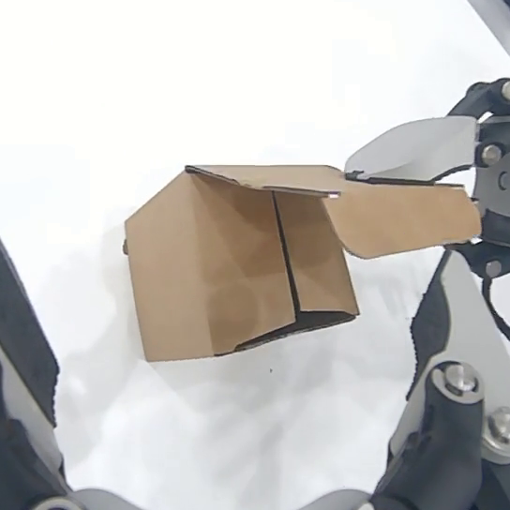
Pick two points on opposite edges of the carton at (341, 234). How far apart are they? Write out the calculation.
True size ≈ 16.1 cm
Edge pixels: (131, 274), (476, 210)
Size in pixels = √((476 − 131)² + (274 − 210)²) = 351 px
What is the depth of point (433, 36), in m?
0.496
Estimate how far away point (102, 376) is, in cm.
22.9
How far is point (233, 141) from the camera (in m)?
0.317
